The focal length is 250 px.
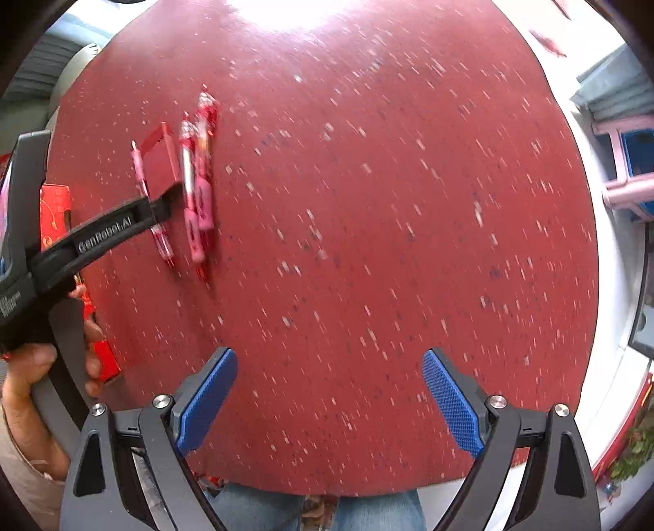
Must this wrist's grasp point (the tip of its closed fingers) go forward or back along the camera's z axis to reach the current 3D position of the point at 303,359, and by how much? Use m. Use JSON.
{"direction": "forward", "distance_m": 0.056}

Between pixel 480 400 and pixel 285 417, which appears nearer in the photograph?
pixel 480 400

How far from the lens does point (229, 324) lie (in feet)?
0.63

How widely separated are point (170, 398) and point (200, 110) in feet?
0.75

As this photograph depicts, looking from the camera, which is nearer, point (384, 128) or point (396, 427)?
point (384, 128)

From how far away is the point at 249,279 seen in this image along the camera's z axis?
183 mm

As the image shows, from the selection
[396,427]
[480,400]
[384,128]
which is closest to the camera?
[480,400]

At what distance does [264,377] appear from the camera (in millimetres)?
194

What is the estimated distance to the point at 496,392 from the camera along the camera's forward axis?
0.17m

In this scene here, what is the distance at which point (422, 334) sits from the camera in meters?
0.17

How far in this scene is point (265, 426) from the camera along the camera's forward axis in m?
0.20

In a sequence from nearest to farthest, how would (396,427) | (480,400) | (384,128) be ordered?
(480,400), (384,128), (396,427)

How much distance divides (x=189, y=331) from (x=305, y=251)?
0.434 feet

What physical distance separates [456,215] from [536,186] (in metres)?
0.08

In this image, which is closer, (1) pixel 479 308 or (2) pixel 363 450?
(1) pixel 479 308

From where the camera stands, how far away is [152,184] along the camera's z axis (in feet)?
0.60

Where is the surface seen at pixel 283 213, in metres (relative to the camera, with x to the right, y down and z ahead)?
(-0.033, -0.047, 0.172)

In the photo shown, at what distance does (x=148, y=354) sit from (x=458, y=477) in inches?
14.35

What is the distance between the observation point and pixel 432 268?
161 mm

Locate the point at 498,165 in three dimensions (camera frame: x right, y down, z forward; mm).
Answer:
(123, -84, 141)

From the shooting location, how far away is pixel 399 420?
18.2 centimetres

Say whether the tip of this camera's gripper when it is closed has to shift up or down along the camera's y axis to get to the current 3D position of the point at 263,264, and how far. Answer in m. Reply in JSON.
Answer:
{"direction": "up", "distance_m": 0.048}

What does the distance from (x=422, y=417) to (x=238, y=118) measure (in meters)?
0.29

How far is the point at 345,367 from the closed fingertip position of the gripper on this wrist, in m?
0.06

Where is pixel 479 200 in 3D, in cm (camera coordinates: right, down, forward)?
(10.5, -5.5, 14.9)

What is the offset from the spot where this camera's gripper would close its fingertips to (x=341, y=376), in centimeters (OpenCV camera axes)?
(0.7, 3.7, 5.3)

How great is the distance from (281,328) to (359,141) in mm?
146
